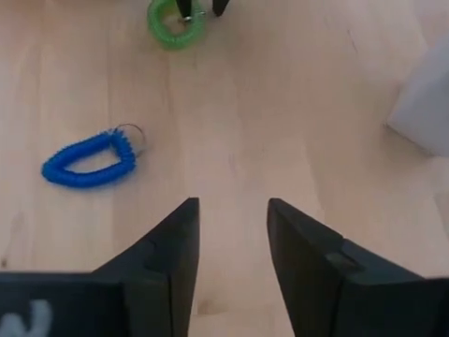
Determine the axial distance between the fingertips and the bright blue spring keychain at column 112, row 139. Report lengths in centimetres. About 10 centimetres.
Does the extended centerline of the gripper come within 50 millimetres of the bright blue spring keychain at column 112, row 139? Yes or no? No.
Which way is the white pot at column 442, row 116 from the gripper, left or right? Right.
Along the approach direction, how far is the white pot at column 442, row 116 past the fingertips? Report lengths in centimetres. About 10 centimetres.
